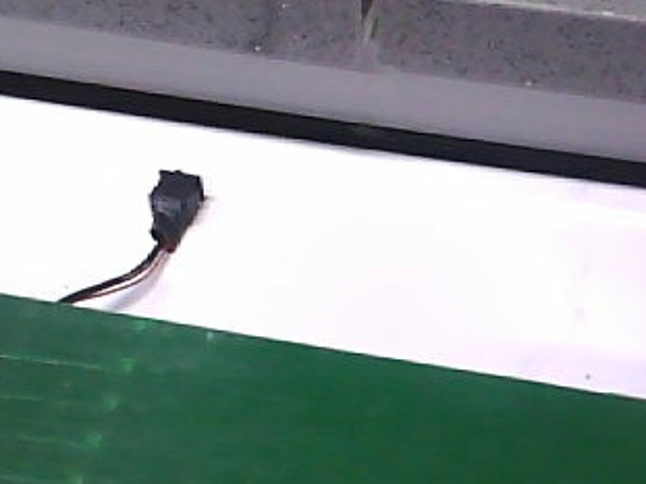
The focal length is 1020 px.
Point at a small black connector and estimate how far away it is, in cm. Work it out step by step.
Pixel: (175, 200)
Edge pixels: (157, 242), (186, 175)
Size in the image = √((186 − 157)² + (242 − 175)²) = 73 px
True size ≈ 3.6 cm
Depth = focal length × true size ÷ size in the image = 1020 × 3.6 ÷ 73 = 50.3 cm
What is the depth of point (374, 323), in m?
0.44
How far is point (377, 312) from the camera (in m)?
0.44
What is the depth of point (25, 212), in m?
0.48
